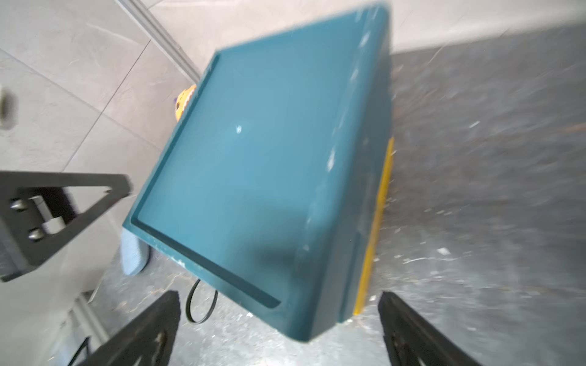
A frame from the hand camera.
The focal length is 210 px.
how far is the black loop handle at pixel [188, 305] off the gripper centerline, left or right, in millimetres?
180 mm left

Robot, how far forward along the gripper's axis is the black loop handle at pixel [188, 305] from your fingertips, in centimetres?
Roughly 19 cm

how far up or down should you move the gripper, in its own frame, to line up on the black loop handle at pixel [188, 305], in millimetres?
278 mm down

